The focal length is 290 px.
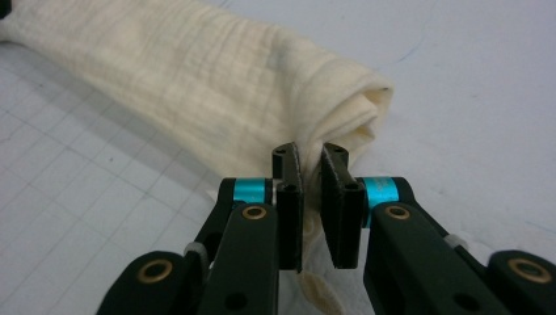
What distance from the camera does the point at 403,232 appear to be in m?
0.060

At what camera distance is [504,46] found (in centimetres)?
15.1

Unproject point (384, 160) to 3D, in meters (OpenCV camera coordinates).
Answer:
(0.046, 0.002, 0.121)

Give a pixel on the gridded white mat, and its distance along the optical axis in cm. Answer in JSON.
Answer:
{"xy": [79, 197], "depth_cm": 13.1}

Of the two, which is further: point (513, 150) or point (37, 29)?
point (37, 29)

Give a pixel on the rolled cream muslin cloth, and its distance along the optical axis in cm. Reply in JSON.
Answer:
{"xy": [197, 84], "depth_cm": 13.1}

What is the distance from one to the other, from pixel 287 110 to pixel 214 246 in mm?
61

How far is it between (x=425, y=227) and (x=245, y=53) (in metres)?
0.107

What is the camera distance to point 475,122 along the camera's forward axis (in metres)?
0.129

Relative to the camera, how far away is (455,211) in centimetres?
10.9

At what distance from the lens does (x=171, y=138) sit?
14.2cm

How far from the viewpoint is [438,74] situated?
146 millimetres

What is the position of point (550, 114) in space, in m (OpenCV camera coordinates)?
(0.122, -0.019, 0.127)

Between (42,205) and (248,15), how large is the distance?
6.29 inches

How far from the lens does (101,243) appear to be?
118 millimetres

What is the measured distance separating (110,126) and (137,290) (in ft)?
0.418

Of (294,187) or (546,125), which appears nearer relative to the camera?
(294,187)

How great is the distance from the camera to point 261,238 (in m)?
0.059
